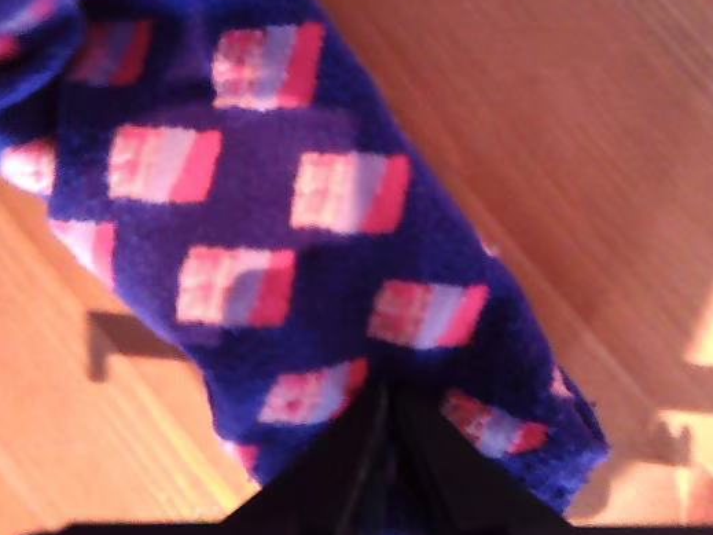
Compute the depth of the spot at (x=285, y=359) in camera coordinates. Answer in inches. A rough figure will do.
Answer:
5
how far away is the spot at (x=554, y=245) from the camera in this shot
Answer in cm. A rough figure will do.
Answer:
13
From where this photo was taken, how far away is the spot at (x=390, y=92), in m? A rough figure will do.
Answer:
0.14
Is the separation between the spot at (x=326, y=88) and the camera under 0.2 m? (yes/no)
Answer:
Yes.
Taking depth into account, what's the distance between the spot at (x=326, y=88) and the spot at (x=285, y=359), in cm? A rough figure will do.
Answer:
5
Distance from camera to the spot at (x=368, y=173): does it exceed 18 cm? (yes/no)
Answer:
No.
